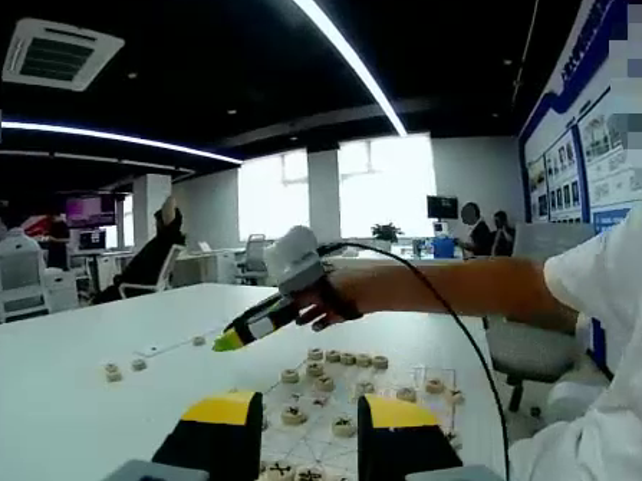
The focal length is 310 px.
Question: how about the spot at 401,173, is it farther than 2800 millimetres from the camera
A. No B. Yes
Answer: B.

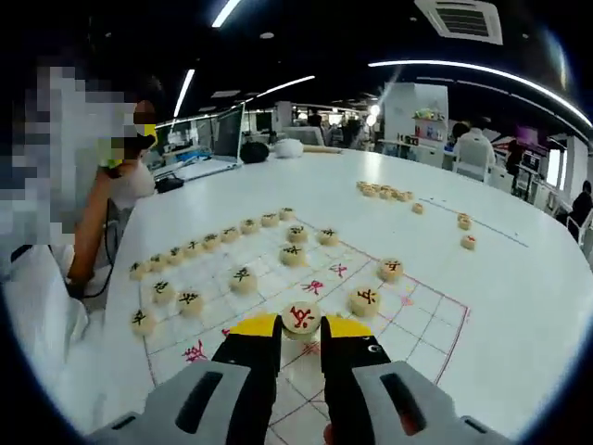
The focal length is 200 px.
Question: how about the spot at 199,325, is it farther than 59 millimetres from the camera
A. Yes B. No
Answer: A.

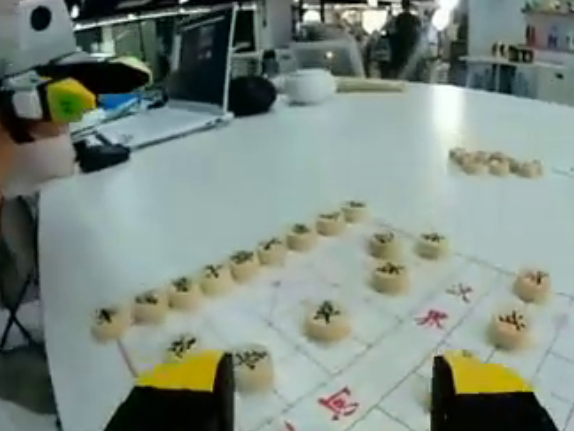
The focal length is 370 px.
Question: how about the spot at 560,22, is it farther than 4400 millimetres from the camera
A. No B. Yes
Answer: A.

